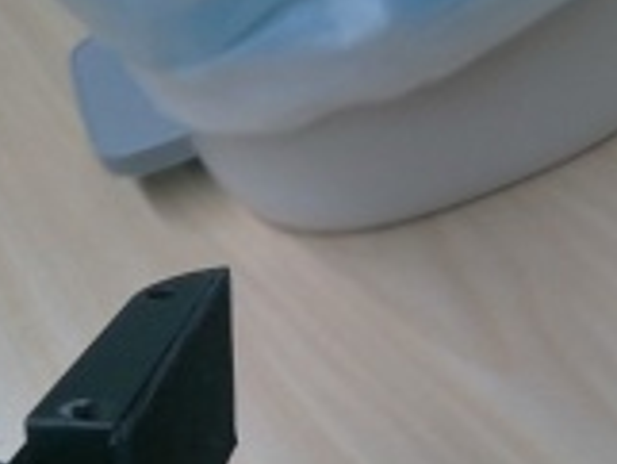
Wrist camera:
What's the length of the vector from the spot at 323,170 to the spot at 312,304?
1. 16.7 cm
2. 8.5 cm
3. 4.4 cm
Answer: 3. 4.4 cm
Let me know the depth of the spot at 473,93.
1. 41.5 cm
2. 22.8 cm
3. 12.5 cm
4. 6.9 cm
Answer: 2. 22.8 cm
The spot at 607,224 is how far from the camera?
1. 25.3 cm
2. 11.8 cm
Answer: 1. 25.3 cm
In this image, which is closer: the spot at 530,385 or the spot at 576,193?
1. the spot at 530,385
2. the spot at 576,193
Answer: 1. the spot at 530,385
I'm wondering how far the spot at 530,385 is from the spot at 473,93.
1. 11.6 cm
2. 8.2 cm
3. 16.3 cm
Answer: 2. 8.2 cm
the depth at the spot at 312,304?
1. 46.4 cm
2. 25.8 cm
Answer: 2. 25.8 cm
How much is the distance from the spot at 576,193 to the spot at 607,224?
Answer: 1.6 cm
